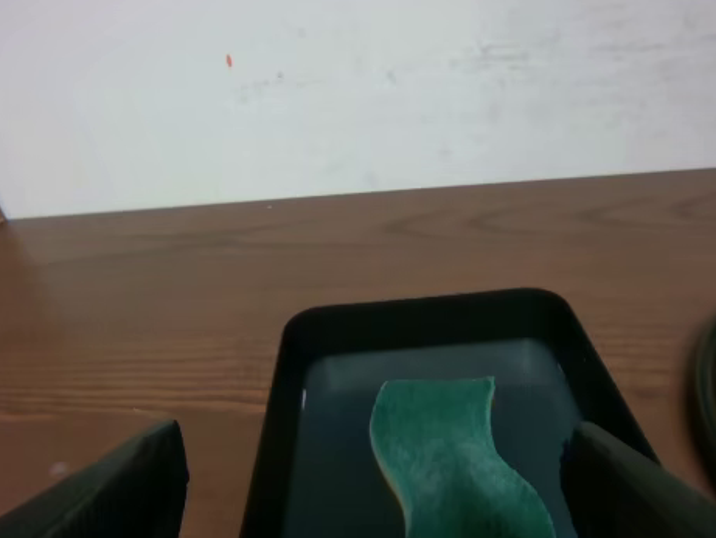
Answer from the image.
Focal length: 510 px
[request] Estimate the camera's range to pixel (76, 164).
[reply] The camera is 62cm from pixel (76, 164).
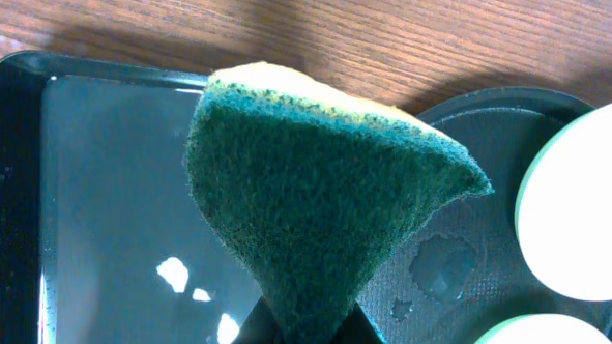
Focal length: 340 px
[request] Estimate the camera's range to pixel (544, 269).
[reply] The camera is 30cm from pixel (544, 269).
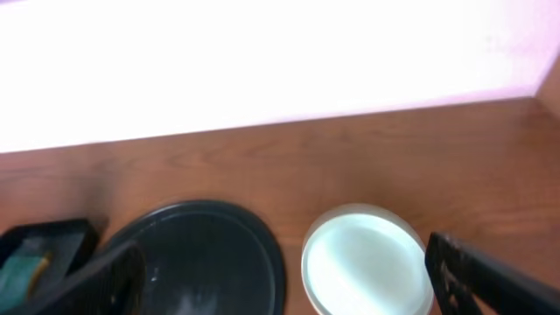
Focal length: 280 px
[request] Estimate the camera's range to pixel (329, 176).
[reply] The camera is 58cm from pixel (329, 176).
